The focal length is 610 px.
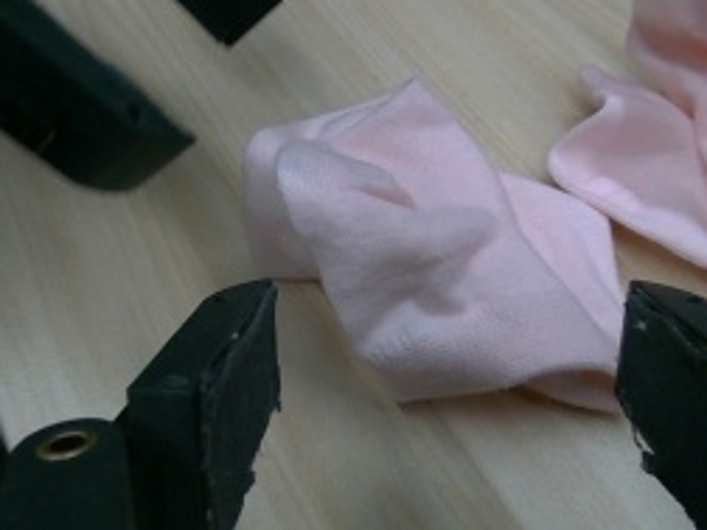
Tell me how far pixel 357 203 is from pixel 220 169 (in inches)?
3.10

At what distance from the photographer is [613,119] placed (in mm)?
177

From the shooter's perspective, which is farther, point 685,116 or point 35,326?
point 685,116

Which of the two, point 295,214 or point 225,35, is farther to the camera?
point 225,35

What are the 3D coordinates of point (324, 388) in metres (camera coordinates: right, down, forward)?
(-0.007, 0.030, 0.146)

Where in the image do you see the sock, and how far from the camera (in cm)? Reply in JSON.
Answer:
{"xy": [436, 265], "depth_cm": 12.8}

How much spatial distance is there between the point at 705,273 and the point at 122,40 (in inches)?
7.72

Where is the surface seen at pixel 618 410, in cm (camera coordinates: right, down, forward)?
(6.3, 3.5, 13.9)

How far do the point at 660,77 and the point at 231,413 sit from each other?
6.87 inches

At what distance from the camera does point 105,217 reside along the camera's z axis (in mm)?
173

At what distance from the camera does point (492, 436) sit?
0.455 ft

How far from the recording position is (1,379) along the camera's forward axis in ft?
0.486

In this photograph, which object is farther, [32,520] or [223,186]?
[223,186]

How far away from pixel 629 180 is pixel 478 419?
0.087 meters

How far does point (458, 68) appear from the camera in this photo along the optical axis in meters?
0.202

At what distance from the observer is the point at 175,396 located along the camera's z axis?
0.218ft

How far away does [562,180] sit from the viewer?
0.175m

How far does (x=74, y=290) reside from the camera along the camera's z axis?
0.161m
